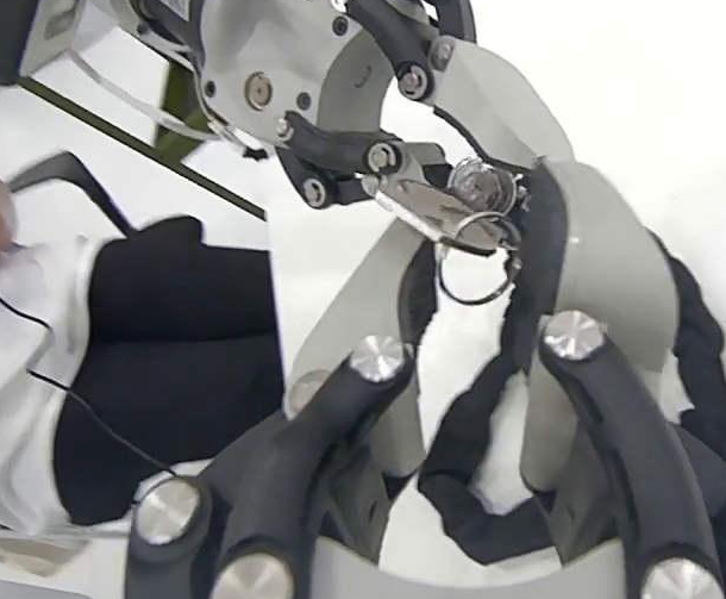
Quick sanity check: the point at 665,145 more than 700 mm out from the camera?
No
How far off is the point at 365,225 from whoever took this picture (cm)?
45.5 cm
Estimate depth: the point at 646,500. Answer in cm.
6.6 cm
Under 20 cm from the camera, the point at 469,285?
No
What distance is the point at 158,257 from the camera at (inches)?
33.9 in
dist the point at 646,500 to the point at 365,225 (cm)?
39.9 cm
